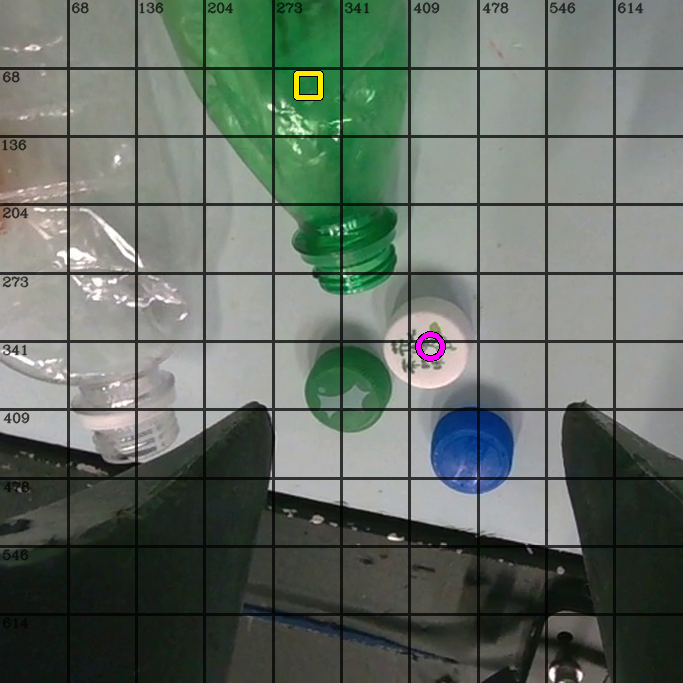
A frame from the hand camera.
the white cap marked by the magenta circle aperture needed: 2.9 centimeters
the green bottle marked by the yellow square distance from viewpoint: 15.5 centimeters
